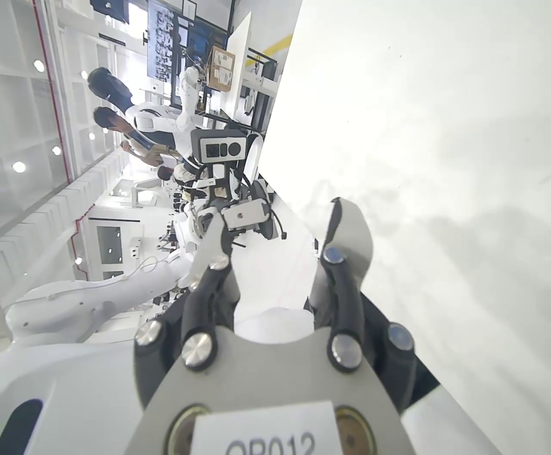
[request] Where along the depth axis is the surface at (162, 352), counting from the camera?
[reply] 0.2 feet
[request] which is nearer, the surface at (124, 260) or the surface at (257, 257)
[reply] the surface at (257, 257)
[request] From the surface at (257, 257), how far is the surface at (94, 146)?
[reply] 14.8 feet
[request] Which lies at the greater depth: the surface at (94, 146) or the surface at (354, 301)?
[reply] the surface at (94, 146)
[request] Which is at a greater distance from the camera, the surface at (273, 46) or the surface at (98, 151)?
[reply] the surface at (98, 151)
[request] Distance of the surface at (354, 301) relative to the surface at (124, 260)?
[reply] 18.2 feet
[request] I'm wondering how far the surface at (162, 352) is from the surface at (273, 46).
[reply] 10.5 feet
